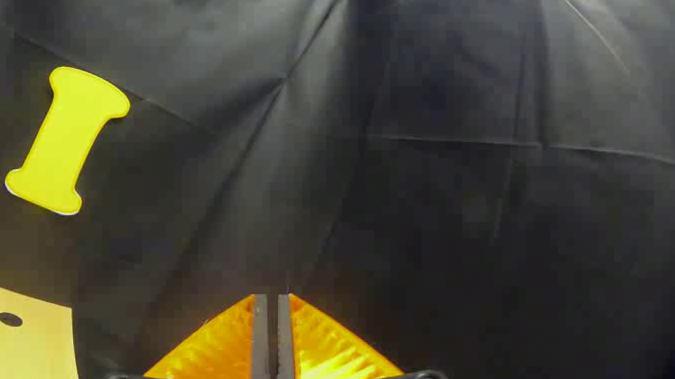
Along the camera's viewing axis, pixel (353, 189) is 23.5 inches out.
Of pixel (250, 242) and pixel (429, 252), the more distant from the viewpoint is pixel (250, 242).
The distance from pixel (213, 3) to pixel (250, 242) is 22.7 inches.
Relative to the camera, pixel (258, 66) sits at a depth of 24.6 inches.
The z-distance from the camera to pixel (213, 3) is 20.6 inches.
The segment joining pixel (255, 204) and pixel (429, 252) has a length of 14.2 inches.
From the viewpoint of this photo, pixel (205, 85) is 22.2 inches away.
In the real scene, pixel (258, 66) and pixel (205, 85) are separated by 5.1 inches, point to point.
